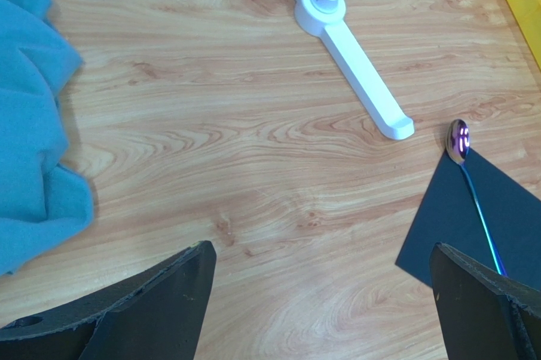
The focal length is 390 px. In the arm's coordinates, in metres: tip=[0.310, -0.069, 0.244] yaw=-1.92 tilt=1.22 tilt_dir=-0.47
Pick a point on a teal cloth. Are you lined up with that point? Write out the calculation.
Teal cloth: at (14, 200)
Going straight down, the gripper lands at: (240, 302)
Error right in the picture ≈ -0.177 m
Error up in the picture ≈ 0.063 m
Picture right, in the arm's axes = (cos(yaw), sin(yaw)) = (cos(-1.92), sin(-1.92)) = (-0.342, -0.940)
Picture up, in the arm's axes = (-sin(yaw), cos(yaw)) = (0.940, -0.342)
Move = error right × picture right + error up × picture up = -0.177 × (-0.342, -0.940) + 0.063 × (0.940, -0.342) = (0.120, 0.145) m
Target = tip + move = (0.310, -0.069) + (0.120, 0.145) = (0.430, 0.076) m
Length of the move = √(0.120² + 0.145²) = 0.188 m
Lined up (within 0.02 m)? 0.188 ≥ 0.02, so no
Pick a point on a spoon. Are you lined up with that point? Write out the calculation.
Spoon: at (457, 140)
Going straight down, the gripper lands at: (240, 302)
Error right in the picture ≈ 0.250 m
Error up in the picture ≈ 0.206 m
Picture right, in the arm's axes = (cos(yaw), sin(yaw)) = (cos(-1.92), sin(-1.92)) = (-0.342, -0.940)
Picture up, in the arm's axes = (-sin(yaw), cos(yaw)) = (0.940, -0.342)
Move = error right × picture right + error up × picture up = 0.250 × (-0.342, -0.940) + 0.206 × (0.940, -0.342) = (0.108, -0.305) m
Target = tip + move = (0.310, -0.069) + (0.108, -0.305) = (0.418, -0.374) m
Length of the move = √(0.108² + (-0.305)²) = 0.324 m
Lined up (within 0.02 m)? 0.324 ≥ 0.02, so no
